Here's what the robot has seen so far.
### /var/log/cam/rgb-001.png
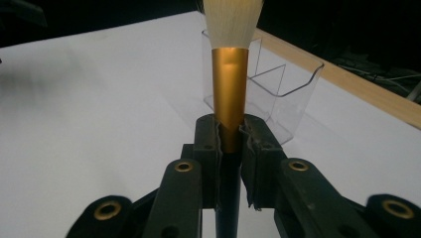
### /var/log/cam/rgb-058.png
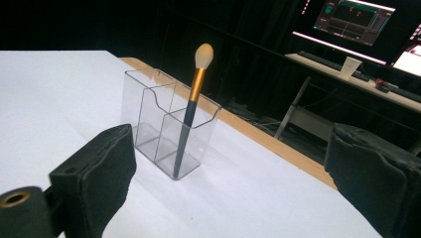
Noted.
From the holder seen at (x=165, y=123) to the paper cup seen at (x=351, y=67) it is 120.3 cm.
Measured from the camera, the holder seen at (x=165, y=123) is 26.7 cm away.
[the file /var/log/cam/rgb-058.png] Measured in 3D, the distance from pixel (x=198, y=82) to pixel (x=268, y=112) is 201.7 cm.
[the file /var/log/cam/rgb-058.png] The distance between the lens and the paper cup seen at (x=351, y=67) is 112.6 cm.
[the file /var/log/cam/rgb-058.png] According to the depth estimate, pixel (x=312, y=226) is 29.3 cm from the camera.
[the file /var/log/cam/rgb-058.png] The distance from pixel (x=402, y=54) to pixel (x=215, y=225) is 160.8 cm.
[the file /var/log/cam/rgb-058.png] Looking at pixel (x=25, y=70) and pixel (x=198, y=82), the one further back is pixel (x=25, y=70).
